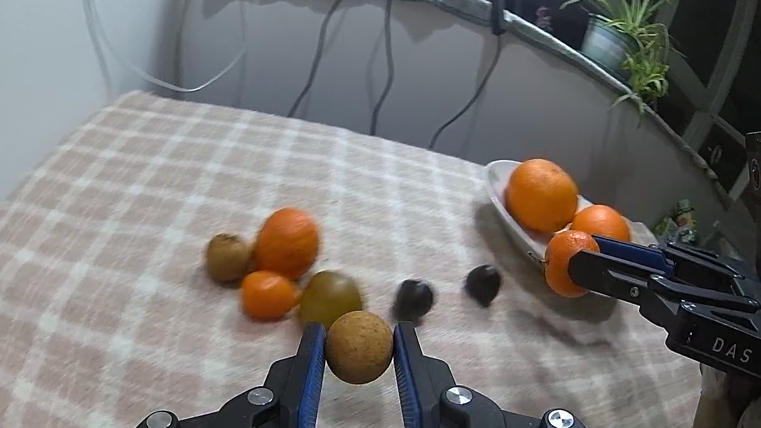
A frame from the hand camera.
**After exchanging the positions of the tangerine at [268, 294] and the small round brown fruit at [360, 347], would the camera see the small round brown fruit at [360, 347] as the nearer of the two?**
No

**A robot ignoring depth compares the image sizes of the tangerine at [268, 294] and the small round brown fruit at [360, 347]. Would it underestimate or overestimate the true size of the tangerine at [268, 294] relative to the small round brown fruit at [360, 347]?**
Underestimate

